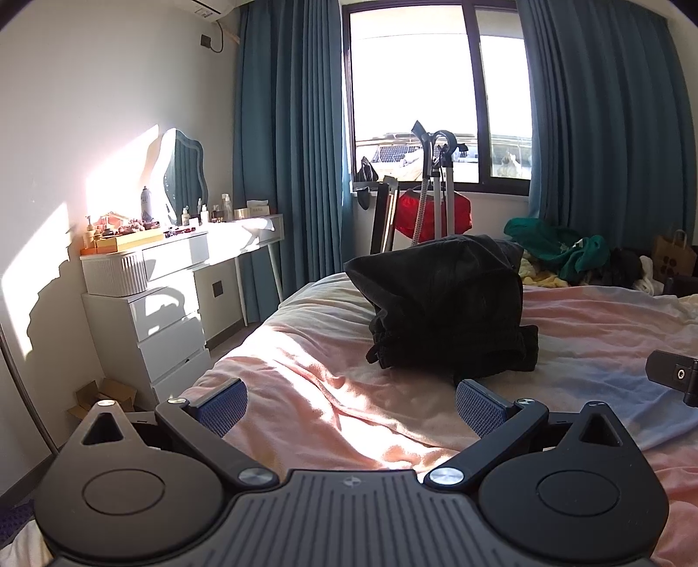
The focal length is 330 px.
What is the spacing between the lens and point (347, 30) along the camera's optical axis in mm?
1713

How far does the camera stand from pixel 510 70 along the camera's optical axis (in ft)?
4.83

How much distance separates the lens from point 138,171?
1270 mm

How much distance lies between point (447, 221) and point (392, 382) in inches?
39.91

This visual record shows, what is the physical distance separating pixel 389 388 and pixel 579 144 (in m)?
1.85

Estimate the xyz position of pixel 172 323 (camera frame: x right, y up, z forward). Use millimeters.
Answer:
(-724, -78, 1158)

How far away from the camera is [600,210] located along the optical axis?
1.43 meters

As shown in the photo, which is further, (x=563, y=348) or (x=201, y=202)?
(x=201, y=202)

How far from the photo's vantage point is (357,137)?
2.02 meters

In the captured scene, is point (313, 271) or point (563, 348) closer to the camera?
point (563, 348)

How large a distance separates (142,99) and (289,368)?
66.44 inches

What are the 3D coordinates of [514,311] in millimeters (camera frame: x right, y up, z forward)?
(233, -11, 436)

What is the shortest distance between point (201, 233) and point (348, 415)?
3.997 ft

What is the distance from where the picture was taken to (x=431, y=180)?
130.2 cm

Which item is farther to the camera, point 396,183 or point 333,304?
point 396,183

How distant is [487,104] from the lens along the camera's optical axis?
1.62 m

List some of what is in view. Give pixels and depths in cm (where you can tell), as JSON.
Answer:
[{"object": "black garment", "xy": [445, 305], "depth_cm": 43.9}, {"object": "pink bedsheet", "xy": [314, 393], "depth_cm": 37.5}, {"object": "window", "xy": [415, 87]}]

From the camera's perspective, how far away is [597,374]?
0.41 metres
